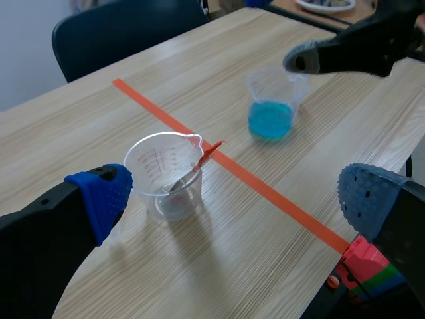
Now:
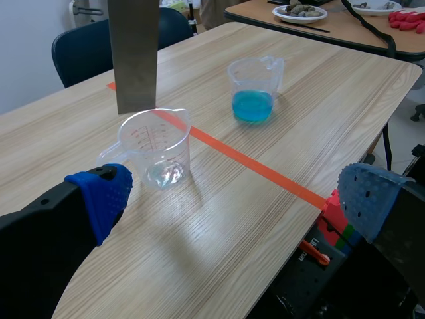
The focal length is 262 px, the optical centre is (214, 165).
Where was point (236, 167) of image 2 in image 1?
[251, 195]
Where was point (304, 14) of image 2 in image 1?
[329, 3]
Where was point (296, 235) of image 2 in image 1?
[314, 285]
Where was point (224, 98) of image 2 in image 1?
[239, 105]
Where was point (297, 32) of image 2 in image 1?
[320, 24]
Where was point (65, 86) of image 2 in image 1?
[67, 80]
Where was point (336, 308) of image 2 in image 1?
out of view
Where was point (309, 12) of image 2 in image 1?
[335, 1]
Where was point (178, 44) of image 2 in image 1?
[190, 34]
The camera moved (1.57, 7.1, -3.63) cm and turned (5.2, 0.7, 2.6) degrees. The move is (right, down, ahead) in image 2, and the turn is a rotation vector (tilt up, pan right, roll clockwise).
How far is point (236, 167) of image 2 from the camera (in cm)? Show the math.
Match in image 1: (251, 195)
Lens distortion: small
With the camera's turn undone = (251, 195) rotated by (-5.2, -0.7, -2.6) degrees = (250, 218)
Parallax in y = 218 - 167 = 51 px
Pixels from centre = 218 - 165 = 53 px
Depth = (focal length * move down - pixels from centre * move ahead) / parallax = (262 * 7.1 - 53 * (-3.63)) / 51 = (1860.2 - (-192.39)) / 51 = 2052.59 / 51 = 40.2 cm
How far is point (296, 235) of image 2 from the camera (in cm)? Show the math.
Match in image 1: (314, 285)
Lens distortion: small
With the camera's turn undone = (314, 285) rotated by (-5.2, -0.7, -2.6) degrees = (321, 310)
Parallax in y = 310 - 235 = 75 px
Pixels from centre = 310 - 165 = 145 px
Depth = (focal length * move down - pixels from centre * move ahead) / parallax = (262 * 7.1 - 145 * (-3.63)) / 75 = (1860.2 - (-526.35)) / 75 = 2386.55 / 75 = 31.8 cm
